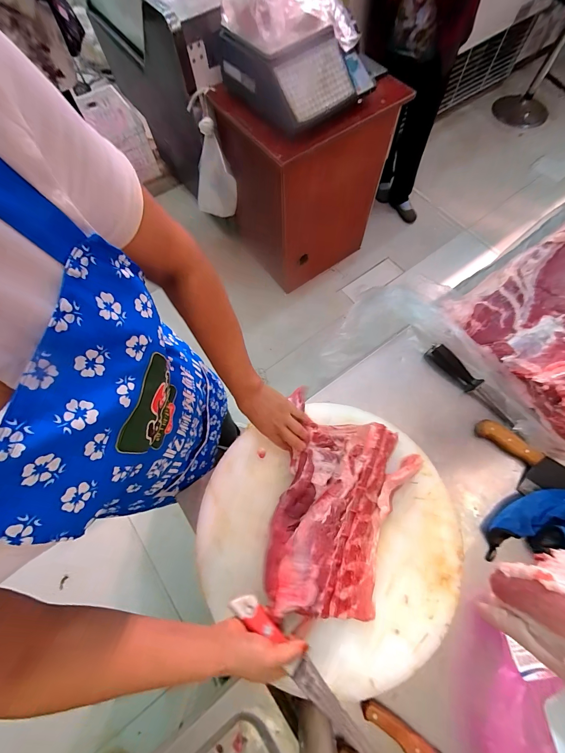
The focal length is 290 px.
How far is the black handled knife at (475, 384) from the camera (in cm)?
66.7
